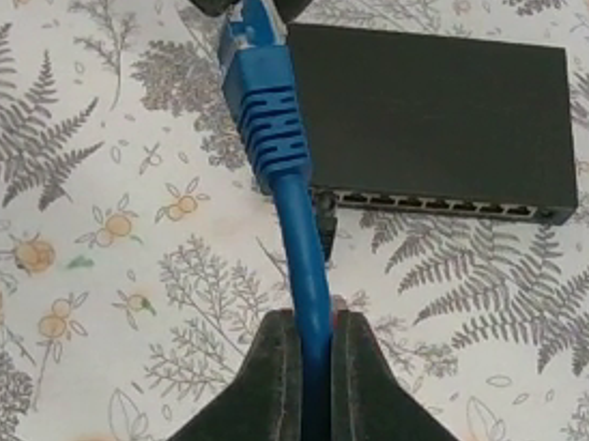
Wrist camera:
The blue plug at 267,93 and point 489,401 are 0.313 m apart.
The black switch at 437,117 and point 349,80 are 0.051 m apart.
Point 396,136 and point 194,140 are 0.110 m apart.
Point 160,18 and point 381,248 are 0.188 m apart.
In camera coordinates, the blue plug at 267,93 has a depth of 0.139 m.
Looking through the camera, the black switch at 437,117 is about 0.449 m away.
